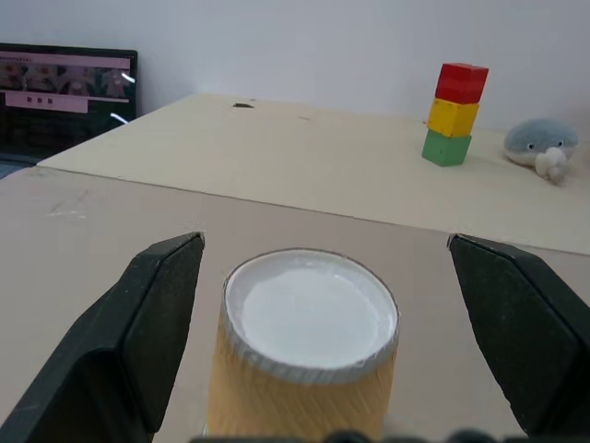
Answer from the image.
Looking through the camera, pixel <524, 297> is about 0.07 metres away.
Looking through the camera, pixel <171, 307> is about 0.08 metres away.
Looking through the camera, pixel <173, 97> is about 0.73 metres away.
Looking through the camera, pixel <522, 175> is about 0.46 metres away.
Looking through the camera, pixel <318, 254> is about 0.12 metres away.
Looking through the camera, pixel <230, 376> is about 0.10 metres away.
